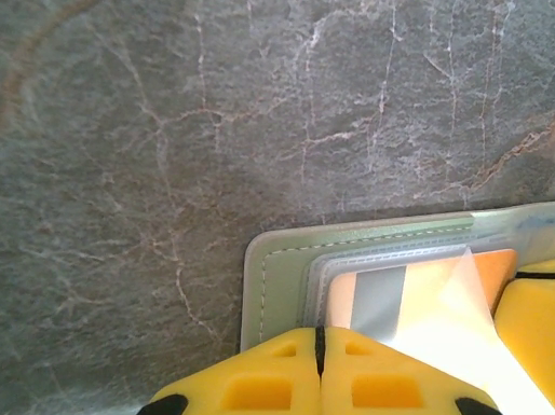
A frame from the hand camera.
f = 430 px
the orange-yellow card at (441, 290) forward offset from the fingertips along the gripper's pointing direction = 0.016 m.
vertical error from the tool axis to the orange-yellow card at (441, 290), wrist view = Up 0.004 m.
gripper lateral delta to the orange-yellow card at (441, 290) = Right 0.030 m.
